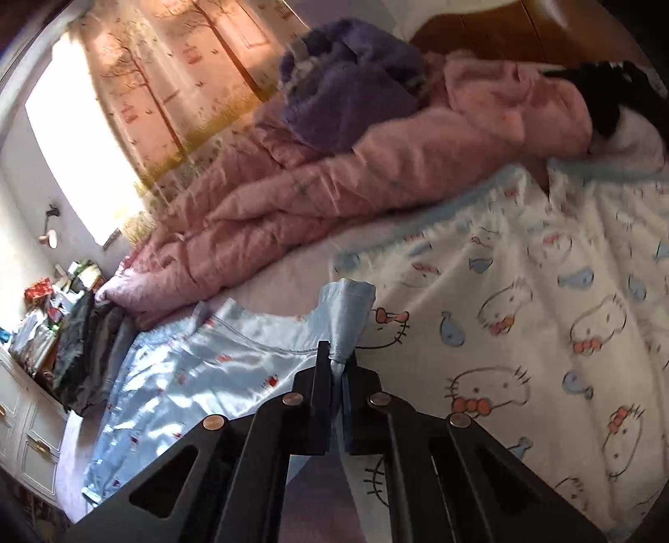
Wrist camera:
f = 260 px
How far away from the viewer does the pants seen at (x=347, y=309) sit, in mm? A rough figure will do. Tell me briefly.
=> About 117mm.
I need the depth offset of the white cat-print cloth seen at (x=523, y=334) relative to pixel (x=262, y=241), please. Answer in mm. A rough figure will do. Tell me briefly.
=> Depth difference is -278mm.
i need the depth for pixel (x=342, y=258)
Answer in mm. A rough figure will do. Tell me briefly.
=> About 296mm.
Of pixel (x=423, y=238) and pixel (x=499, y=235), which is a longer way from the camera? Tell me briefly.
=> Farther: pixel (x=423, y=238)
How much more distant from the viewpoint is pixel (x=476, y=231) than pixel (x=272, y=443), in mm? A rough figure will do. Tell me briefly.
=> Close to 170mm.
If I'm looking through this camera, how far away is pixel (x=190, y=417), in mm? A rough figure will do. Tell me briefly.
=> Close to 234mm.
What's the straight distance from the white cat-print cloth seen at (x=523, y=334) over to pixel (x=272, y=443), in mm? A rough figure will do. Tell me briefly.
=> approx 159mm
